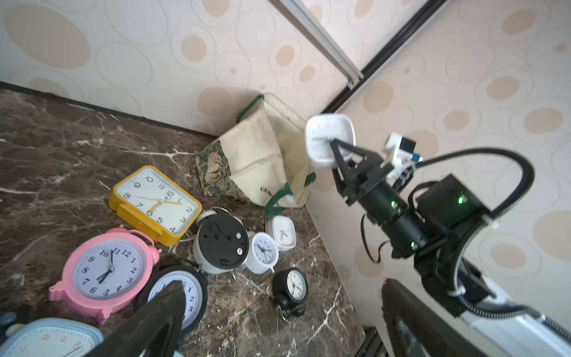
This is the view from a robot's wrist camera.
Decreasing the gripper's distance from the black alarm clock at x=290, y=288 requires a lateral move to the right.
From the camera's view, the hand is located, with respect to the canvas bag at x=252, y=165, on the right.
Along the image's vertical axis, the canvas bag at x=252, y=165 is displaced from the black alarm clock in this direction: up.
